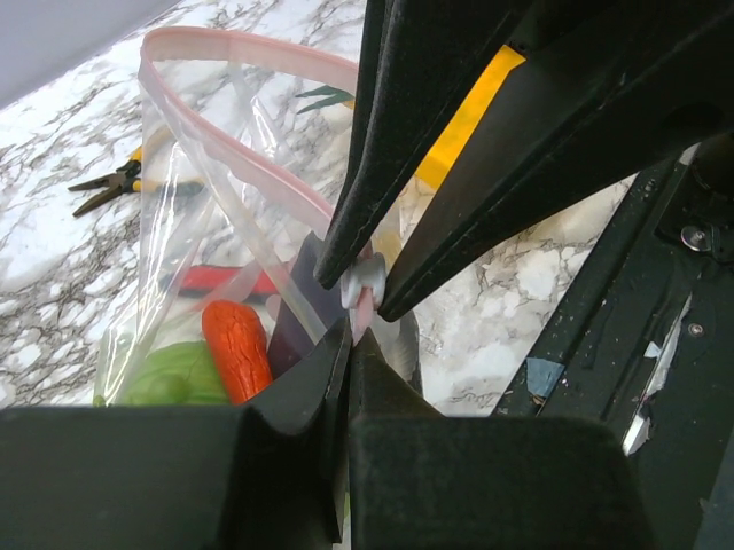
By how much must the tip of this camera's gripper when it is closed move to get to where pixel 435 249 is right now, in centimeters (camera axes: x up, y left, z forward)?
(2.6, -2.1, -5.1)

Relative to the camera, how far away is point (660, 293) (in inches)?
15.79

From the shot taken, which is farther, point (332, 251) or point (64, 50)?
point (64, 50)

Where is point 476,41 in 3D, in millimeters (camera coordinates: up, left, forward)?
(35, -15, 65)

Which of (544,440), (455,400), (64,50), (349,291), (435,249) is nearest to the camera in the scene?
(544,440)

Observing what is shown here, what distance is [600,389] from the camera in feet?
1.19

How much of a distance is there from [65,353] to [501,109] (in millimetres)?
440

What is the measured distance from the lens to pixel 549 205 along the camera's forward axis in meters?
0.08

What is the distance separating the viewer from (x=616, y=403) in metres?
0.35

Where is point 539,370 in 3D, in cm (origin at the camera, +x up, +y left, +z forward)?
(-7.6, -14.2, 37.5)

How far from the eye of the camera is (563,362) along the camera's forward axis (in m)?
0.38

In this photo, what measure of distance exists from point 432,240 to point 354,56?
0.58 meters

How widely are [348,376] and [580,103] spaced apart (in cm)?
7.0

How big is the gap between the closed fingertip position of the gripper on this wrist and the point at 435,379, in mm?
239

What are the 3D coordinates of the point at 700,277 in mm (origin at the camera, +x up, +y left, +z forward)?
(2, -301, 405)

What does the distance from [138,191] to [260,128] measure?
15.6 cm

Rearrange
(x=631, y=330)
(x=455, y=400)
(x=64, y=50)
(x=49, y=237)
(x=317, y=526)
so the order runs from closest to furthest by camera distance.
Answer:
(x=317, y=526)
(x=455, y=400)
(x=631, y=330)
(x=49, y=237)
(x=64, y=50)

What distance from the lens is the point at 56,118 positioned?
0.57m

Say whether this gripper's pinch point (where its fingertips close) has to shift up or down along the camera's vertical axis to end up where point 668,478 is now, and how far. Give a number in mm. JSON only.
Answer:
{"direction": "down", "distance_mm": 126}

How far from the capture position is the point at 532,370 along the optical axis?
37.5 cm

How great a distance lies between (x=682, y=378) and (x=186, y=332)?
0.41 meters

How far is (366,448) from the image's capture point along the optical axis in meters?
0.03

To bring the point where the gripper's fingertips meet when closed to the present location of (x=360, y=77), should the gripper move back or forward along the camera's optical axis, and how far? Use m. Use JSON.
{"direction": "back", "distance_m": 0.034}

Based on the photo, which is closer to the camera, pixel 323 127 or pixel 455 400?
pixel 455 400

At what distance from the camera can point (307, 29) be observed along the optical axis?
2.101ft

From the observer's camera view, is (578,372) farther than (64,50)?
No

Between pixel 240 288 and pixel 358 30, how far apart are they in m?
0.44
